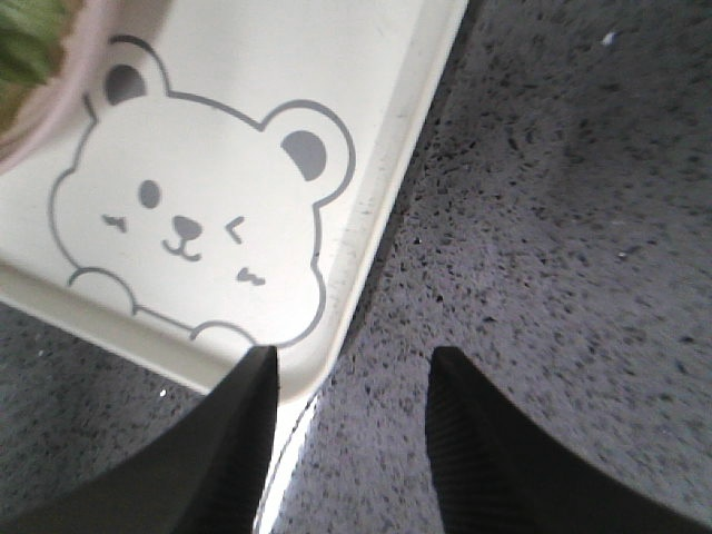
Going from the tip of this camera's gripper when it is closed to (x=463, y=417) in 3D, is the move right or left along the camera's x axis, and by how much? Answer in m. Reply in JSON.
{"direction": "right", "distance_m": 0.017}

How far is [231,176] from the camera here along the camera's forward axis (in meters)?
0.194

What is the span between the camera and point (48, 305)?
21.7cm

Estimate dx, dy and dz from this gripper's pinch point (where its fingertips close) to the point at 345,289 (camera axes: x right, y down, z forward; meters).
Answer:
(-0.004, -0.015, 0.072)

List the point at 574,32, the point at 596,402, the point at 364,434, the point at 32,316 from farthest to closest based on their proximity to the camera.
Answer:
the point at 32,316
the point at 364,434
the point at 596,402
the point at 574,32

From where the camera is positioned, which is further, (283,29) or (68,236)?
(68,236)

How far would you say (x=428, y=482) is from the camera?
204 mm

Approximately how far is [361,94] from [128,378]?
149mm

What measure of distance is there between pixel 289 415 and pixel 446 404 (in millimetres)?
124

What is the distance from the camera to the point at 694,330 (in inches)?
6.70

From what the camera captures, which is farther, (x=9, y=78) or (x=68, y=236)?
(x=68, y=236)

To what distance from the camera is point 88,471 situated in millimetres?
242

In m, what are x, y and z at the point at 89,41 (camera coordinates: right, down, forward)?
(-0.084, -0.065, 0.175)

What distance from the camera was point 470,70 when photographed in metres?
0.169

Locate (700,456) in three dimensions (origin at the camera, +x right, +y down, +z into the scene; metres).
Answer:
(0.111, 0.068, 0.178)

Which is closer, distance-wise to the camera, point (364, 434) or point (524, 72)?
point (524, 72)

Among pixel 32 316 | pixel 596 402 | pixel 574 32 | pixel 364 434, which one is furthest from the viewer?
pixel 32 316

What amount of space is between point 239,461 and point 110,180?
155 mm

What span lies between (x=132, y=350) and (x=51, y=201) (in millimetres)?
66

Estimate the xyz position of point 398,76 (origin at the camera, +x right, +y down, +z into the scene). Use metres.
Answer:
(0.013, -0.054, 0.172)

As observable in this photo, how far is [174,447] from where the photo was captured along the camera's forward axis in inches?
2.99

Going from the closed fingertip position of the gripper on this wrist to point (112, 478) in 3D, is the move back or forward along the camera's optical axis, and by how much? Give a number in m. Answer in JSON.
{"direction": "back", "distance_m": 0.052}

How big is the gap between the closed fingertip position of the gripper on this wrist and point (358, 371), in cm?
8.2

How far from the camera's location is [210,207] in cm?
19.8

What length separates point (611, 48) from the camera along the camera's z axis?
0.521 ft

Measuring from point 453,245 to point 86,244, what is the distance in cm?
14.1

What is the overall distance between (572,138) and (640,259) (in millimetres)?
43
